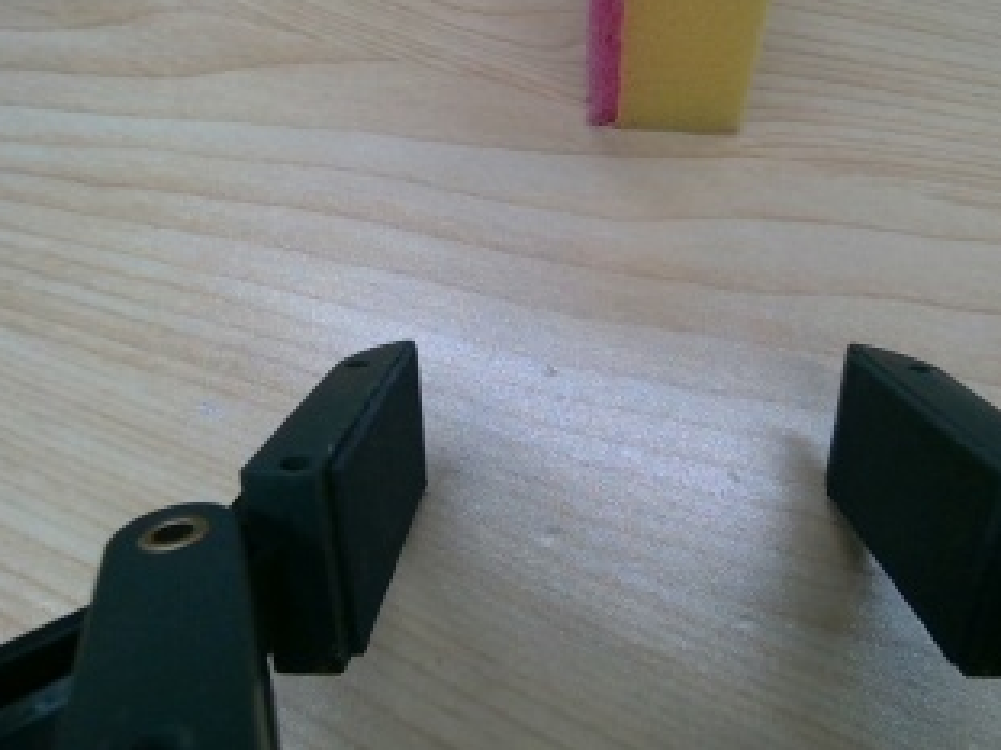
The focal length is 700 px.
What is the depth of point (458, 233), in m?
0.131
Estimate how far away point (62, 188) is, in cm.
13.6
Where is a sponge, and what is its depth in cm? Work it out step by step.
Pixel: (674, 33)
Edges: (590, 57), (754, 57)
Apparent size = 754 - 590 = 164 px
Real size ≈ 3.0 cm
Depth = focal length × real size / apparent size = 700 × 3.0 / 164 = 12.8 cm
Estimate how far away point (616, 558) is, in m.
0.102
